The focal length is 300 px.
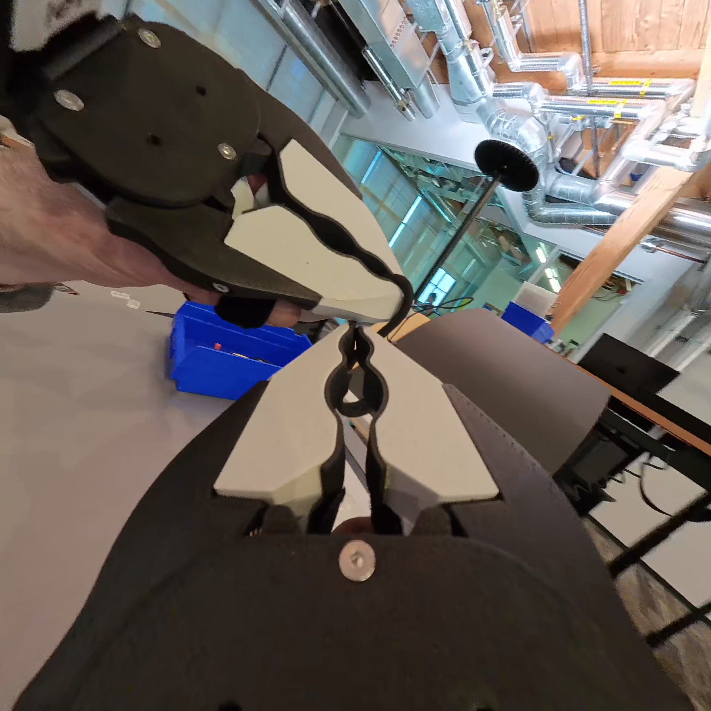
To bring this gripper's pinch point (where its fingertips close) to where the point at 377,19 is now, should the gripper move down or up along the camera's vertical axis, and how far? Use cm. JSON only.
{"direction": "up", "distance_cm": 296.7}

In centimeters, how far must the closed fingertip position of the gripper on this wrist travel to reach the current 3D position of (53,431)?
41.3

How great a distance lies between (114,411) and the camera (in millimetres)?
410

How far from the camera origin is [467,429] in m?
0.080

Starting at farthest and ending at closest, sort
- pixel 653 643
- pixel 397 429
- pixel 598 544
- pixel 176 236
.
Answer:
pixel 598 544 → pixel 653 643 → pixel 176 236 → pixel 397 429

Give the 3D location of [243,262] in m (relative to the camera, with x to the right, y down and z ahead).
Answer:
(-0.041, -0.034, 0.108)

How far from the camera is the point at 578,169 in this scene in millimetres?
3004

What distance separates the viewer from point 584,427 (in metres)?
0.419

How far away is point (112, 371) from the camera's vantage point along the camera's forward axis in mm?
467

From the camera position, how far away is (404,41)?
9.338 feet

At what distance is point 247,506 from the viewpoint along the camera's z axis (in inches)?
2.42

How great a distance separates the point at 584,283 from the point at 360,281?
2.800 m

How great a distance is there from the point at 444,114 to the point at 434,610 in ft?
14.855

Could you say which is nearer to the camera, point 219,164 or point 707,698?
point 219,164

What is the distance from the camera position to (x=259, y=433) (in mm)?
77

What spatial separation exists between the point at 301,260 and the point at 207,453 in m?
0.080

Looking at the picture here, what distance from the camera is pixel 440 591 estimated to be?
4.6 cm

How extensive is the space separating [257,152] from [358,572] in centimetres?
14.2

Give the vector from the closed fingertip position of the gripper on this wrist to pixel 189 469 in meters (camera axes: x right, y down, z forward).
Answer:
(-0.039, 0.041, -0.084)

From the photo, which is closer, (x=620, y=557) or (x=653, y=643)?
(x=653, y=643)

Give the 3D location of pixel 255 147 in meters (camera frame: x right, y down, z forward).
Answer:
(-0.040, -0.083, 0.119)

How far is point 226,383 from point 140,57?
48.7 cm

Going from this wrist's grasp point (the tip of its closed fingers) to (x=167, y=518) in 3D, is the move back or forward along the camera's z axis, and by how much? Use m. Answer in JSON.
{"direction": "back", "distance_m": 0.094}

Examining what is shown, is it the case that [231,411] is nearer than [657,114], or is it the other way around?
[231,411]

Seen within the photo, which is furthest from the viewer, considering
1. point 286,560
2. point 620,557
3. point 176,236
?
point 620,557

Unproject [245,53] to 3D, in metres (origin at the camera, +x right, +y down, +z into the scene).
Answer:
(-1.438, -3.942, 3.894)

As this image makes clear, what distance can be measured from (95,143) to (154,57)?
4.2 cm
